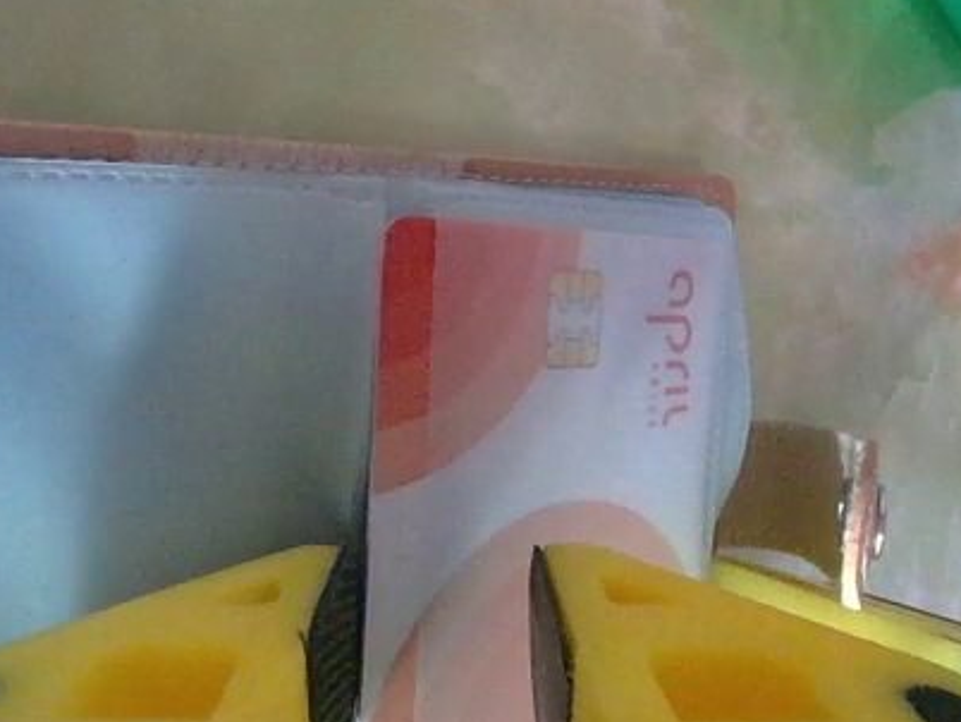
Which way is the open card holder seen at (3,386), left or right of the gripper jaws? Left.
